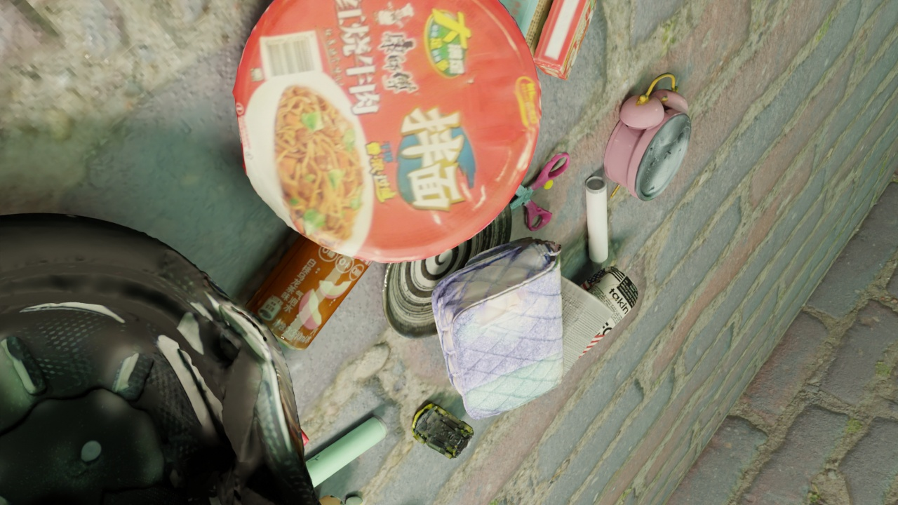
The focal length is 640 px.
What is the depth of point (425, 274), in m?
0.63
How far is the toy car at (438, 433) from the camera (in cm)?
78.8
